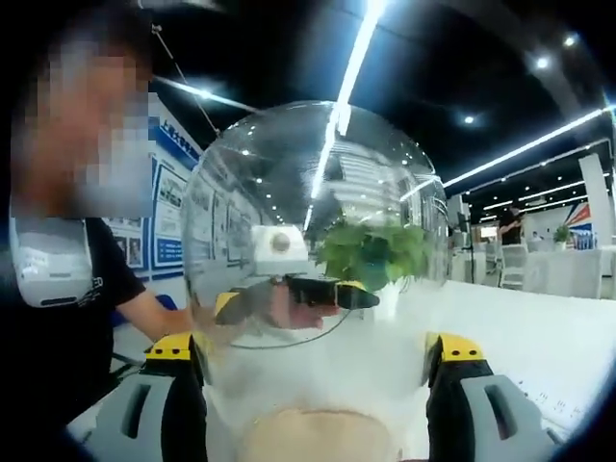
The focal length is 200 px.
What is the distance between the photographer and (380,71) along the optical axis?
1657 mm

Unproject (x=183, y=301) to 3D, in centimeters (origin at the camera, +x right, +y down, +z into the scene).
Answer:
(-164.3, 80.9, 204.7)

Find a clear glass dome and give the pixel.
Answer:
[319,221]

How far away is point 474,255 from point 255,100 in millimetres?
4546

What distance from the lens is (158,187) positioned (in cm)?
160.8

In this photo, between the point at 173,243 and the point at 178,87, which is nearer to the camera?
the point at 178,87

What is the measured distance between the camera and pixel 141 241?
1361mm

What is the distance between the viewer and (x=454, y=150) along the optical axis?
273.2cm

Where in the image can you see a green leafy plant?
(371,252)

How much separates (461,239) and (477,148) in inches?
67.49

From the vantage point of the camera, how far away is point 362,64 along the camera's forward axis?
1.346 m

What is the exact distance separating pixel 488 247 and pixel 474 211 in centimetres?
139.7

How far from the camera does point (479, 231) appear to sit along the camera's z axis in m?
3.766

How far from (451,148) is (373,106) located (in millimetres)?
1649

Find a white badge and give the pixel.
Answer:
[47,262]

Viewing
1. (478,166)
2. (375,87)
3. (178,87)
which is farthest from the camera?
(478,166)

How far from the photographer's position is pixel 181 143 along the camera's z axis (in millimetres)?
1975

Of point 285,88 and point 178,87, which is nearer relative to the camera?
point 178,87

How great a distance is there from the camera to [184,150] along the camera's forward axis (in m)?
2.077

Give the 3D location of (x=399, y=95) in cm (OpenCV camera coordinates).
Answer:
(106.6, -179.0, 197.6)

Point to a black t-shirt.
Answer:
(67,318)
